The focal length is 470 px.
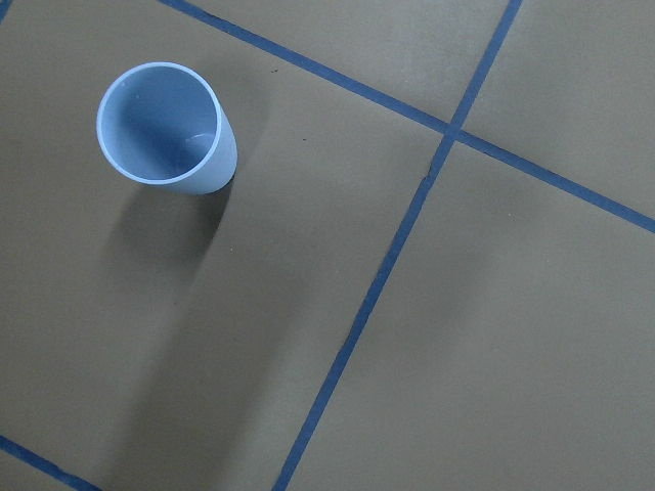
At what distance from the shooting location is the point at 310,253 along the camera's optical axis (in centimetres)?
39.4

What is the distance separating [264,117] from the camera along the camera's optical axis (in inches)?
15.83

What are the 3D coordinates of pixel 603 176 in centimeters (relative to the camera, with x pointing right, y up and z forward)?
(22.9, 5.6, 39.5)

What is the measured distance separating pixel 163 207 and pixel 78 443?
0.675 feet

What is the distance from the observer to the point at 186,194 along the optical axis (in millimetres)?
399

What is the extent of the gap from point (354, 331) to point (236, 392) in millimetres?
108

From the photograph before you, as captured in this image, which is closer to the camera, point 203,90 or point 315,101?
point 203,90

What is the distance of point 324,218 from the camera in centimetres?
39.6

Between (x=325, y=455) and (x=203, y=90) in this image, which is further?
(x=325, y=455)

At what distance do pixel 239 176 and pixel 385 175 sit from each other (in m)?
0.12

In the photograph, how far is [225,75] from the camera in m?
0.41

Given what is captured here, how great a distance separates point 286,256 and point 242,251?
37mm

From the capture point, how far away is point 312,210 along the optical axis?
0.40 metres

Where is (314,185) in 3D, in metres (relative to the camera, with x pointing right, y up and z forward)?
(-0.012, 0.049, 0.397)

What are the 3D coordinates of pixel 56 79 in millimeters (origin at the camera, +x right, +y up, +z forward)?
(-234, 142, 407)

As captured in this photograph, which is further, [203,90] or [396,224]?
[396,224]

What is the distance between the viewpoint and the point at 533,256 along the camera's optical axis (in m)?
0.39

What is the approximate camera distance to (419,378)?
0.39 m

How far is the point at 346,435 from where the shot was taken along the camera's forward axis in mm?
384

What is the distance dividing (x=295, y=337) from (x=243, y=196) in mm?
125

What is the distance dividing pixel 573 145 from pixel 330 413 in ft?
0.99
